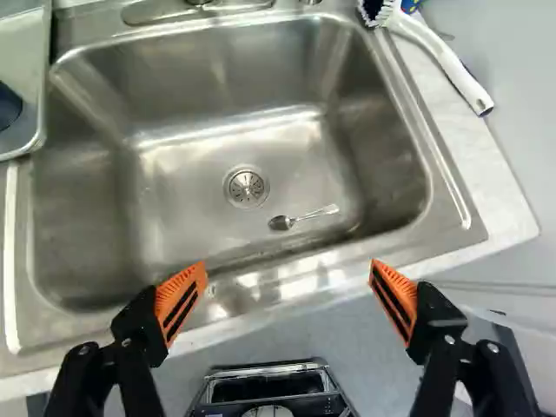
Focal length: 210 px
depth of point (412, 303) (cm): 12.3
white handle position in the image: (445, 62)
estimated depth of the drain (cm): 49.6
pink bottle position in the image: Not found.
